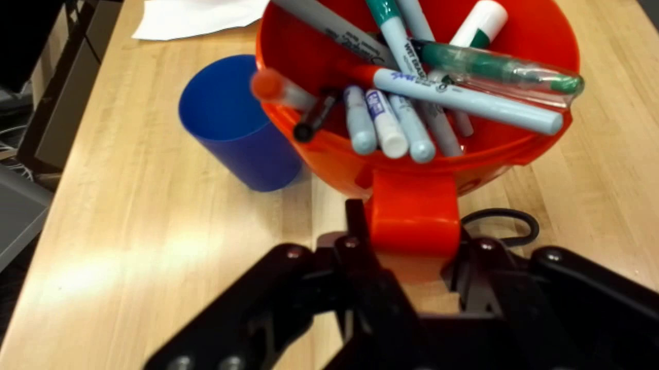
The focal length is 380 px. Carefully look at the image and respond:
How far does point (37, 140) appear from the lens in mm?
1572

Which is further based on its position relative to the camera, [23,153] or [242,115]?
[23,153]

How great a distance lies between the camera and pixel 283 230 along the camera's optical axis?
12.75 inches

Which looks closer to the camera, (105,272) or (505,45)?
(505,45)

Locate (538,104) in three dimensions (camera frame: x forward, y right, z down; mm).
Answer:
(148, 81, -32)

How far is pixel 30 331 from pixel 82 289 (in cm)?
4.9

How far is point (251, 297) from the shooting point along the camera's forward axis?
97 millimetres

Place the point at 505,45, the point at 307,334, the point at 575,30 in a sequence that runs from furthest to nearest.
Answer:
the point at 575,30, the point at 307,334, the point at 505,45

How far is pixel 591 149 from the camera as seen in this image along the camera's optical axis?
0.314 m

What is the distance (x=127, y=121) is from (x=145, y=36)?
0.424 ft

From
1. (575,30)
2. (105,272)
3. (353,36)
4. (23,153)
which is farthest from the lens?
(23,153)

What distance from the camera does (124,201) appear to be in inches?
14.39

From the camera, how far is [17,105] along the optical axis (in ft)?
5.724

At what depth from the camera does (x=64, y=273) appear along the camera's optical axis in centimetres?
33.8

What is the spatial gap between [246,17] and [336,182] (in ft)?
1.178

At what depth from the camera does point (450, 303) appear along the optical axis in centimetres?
27.4

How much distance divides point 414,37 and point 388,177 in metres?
0.095

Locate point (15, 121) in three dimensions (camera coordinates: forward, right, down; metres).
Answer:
(1.711, -1.425, -0.294)

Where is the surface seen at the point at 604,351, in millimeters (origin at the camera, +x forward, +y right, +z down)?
(103, 74, 45)

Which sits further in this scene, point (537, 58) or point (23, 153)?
point (23, 153)

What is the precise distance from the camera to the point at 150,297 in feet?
1.029

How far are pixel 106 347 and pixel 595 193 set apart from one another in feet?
1.326

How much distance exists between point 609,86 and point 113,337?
0.476 m
